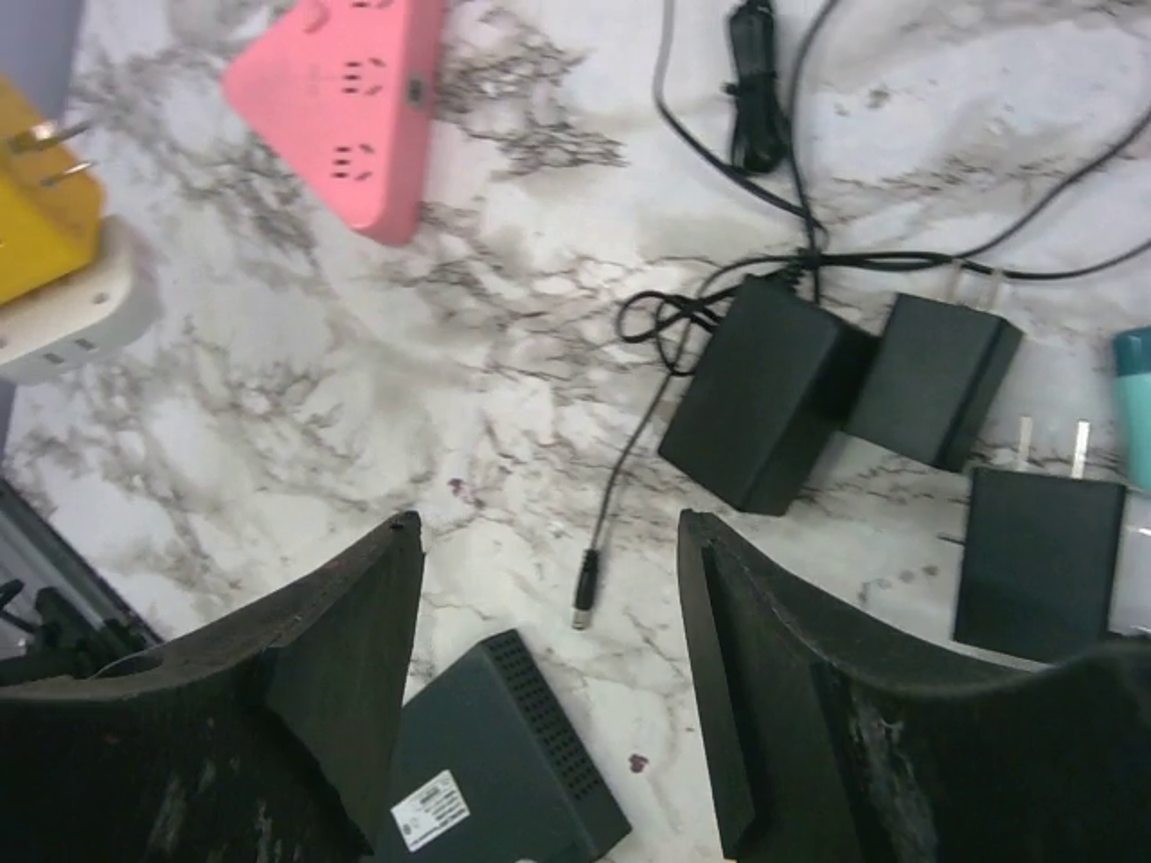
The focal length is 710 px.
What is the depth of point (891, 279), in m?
0.248
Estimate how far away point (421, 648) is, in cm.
36.3
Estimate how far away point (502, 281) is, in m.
0.339
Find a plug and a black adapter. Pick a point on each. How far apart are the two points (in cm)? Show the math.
Plug: at (1040, 547), depth ≈ 18.3 cm
Black adapter: at (945, 358), depth ≈ 21.5 cm
Offset in the image plane ≈ 5.4 cm
Depth offset = 21.5 − 18.3 = 3.2 cm
Straight-line distance = √(offset in the image plane² + depth offset²) = √(5.4² + 3.2²) = 6.3 cm
